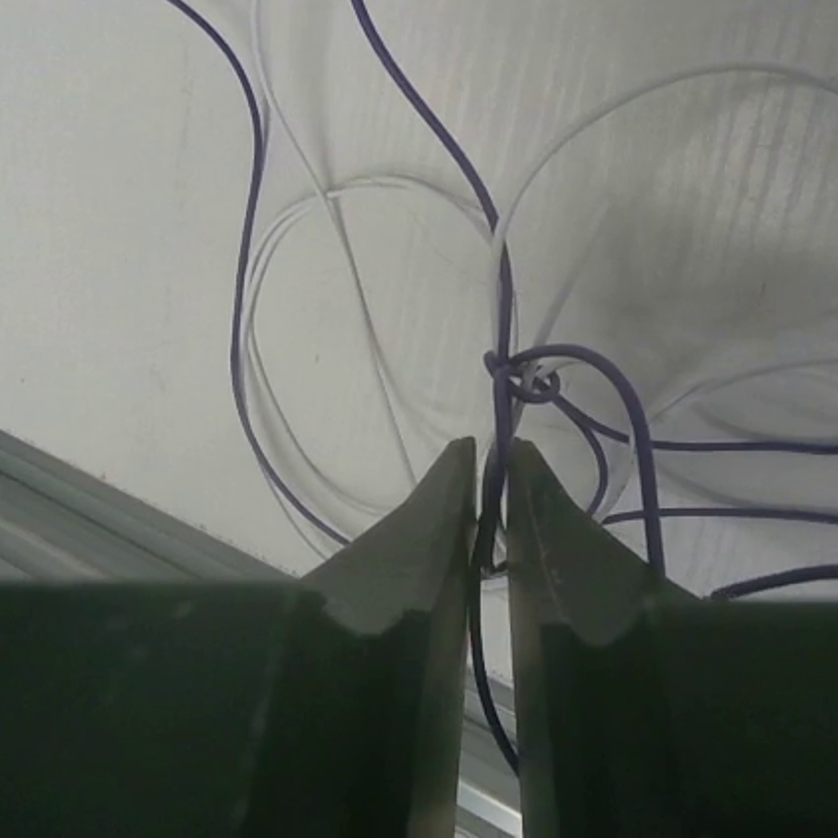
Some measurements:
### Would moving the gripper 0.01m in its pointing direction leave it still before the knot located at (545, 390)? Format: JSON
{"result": true}

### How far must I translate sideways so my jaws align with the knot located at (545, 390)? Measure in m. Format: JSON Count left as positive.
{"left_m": -0.011}

